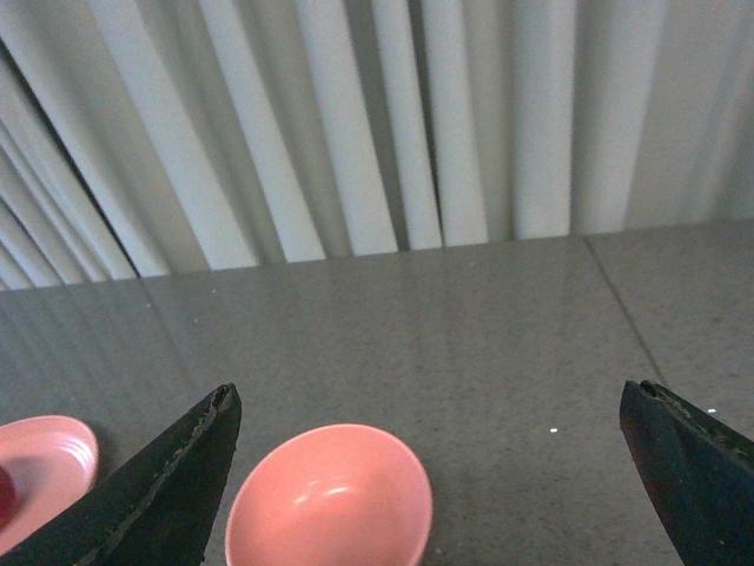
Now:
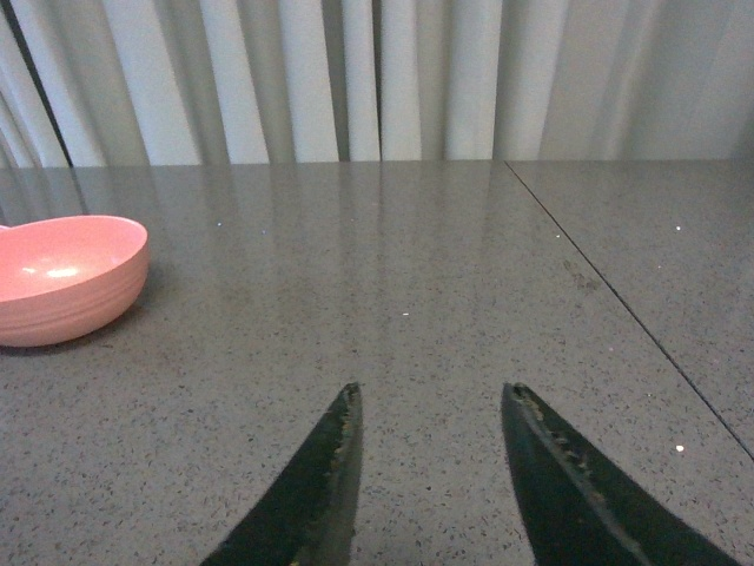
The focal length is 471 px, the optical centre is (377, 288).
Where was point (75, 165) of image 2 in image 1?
[142, 275]
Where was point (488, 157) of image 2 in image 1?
[563, 232]
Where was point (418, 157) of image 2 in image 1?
[484, 239]
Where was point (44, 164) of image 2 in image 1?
[114, 276]
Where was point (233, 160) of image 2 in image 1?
[290, 259]
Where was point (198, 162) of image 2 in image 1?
[255, 263]
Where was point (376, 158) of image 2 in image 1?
[437, 245]
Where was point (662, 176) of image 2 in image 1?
out of view
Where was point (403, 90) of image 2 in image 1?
[462, 176]
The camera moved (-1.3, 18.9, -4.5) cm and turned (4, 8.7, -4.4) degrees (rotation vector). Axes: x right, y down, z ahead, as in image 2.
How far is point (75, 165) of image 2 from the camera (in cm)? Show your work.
In image 1: (142, 275)
Lens distortion: small
Corrected for the turn = (142, 275) rotated by (-4, -8.7, 4.4) degrees = (45, 286)
Disparity in y = 286 − 165 = 121 px
Pixels from centre = 286 − 288 = -2 px
Depth = (focal length × move down − pixels from centre × move ahead) / disparity = (471 × 18.9 − (-2) × (-4.5)) / 121 = (8901.9 − 9) / 121 = 8892.9 / 121 = 73.5 cm
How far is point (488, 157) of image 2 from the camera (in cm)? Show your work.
In image 1: (563, 232)
Lens distortion: small
Corrected for the turn = (563, 232) rotated by (-4, -8.7, 4.4) degrees = (486, 278)
Disparity in y = 278 − 157 = 121 px
Pixels from centre = 278 − 288 = -10 px
Depth = (focal length × move down − pixels from centre × move ahead) / disparity = (471 × 18.9 − (-10) × (-4.5)) / 121 = (8901.9 − 45) / 121 = 8856.9 / 121 = 73.2 cm
